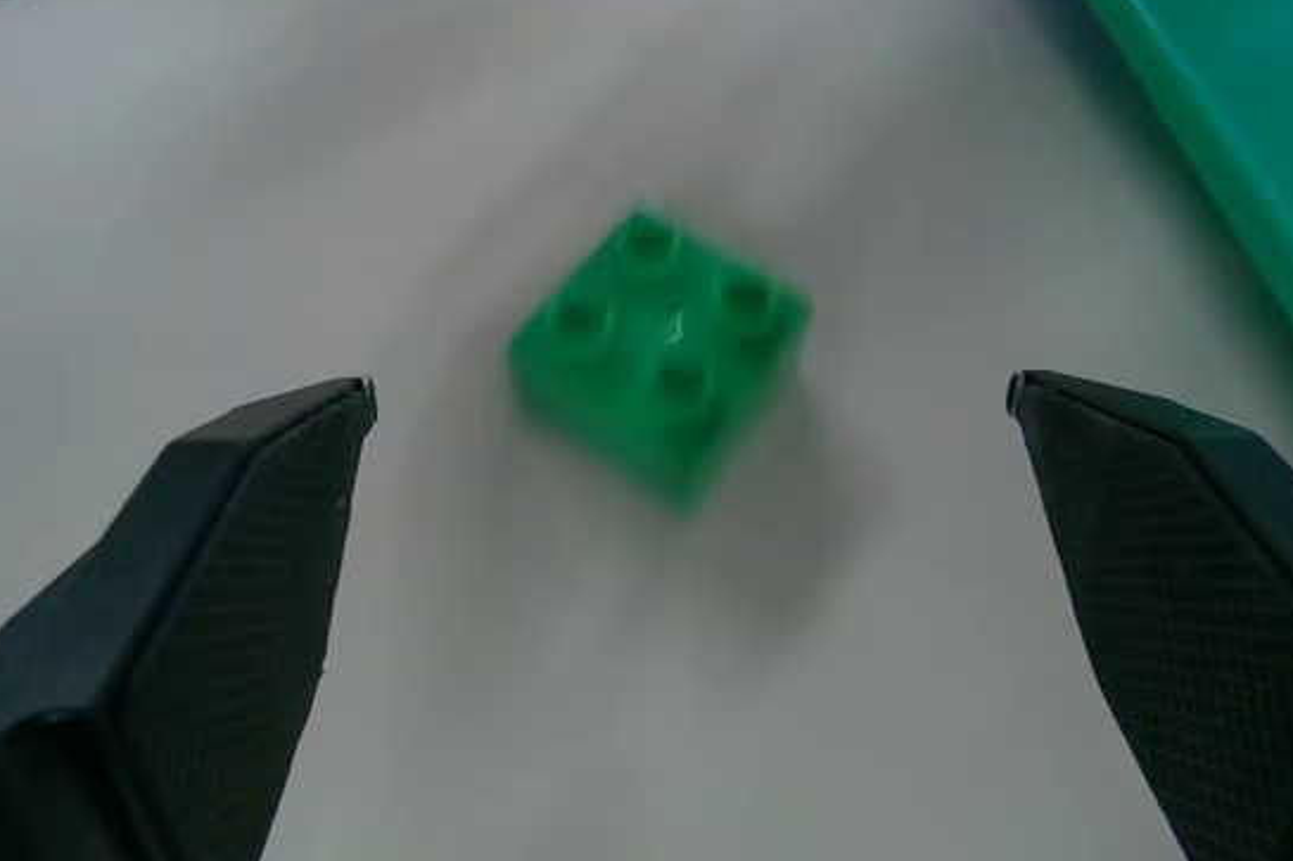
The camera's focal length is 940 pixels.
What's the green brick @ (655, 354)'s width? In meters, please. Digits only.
0.033
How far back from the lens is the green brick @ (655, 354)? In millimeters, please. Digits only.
130
